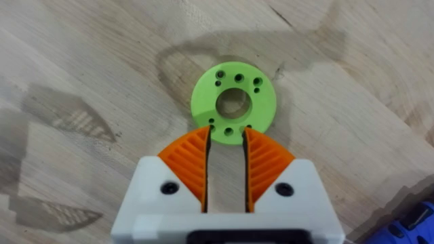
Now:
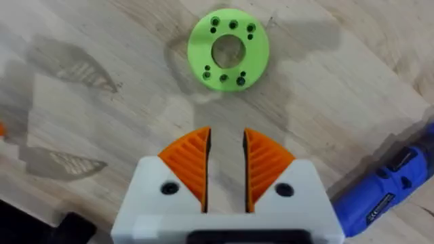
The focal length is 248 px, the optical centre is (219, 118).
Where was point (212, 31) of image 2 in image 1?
[217, 84]
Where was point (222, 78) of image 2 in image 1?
[226, 132]
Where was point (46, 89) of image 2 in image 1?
[41, 138]
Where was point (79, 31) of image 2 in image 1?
[78, 81]
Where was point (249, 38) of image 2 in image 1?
[256, 91]
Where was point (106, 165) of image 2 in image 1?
[101, 216]
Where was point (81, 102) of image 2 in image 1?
[77, 151]
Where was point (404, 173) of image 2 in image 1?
[420, 233]
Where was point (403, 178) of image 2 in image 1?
[419, 238]
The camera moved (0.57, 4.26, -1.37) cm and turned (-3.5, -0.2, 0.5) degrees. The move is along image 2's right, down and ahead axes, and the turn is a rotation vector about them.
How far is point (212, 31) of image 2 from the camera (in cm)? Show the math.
Match in image 1: (217, 84)
Lens distortion: small
With the camera's turn undone = (217, 84) rotated by (3.5, 0.2, -0.5) degrees = (217, 68)
Shift in y = 68 - 31 = 37 px
Pixels from centre = 68 - 118 = -50 px
Depth = (focal length * move down - pixels from centre * move ahead) / shift = (248 * 4.26 - (-50) * (-1.37)) / 37 = (1056.48 - 68.5) / 37 = 987.98 / 37 = 26.7 cm
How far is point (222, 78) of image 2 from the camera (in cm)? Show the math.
Match in image 1: (226, 132)
Lens distortion: small
With the camera's turn undone = (226, 132) rotated by (3.5, 0.2, -0.5) degrees = (227, 117)
Shift in y = 117 - 78 = 39 px
Pixels from centre = 117 - 118 = -1 px
Depth = (focal length * move down - pixels from centre * move ahead) / shift = (248 * 4.26 - (-1) * (-1.37)) / 39 = (1056.48 - 1.37) / 39 = 1055.11 / 39 = 27.1 cm
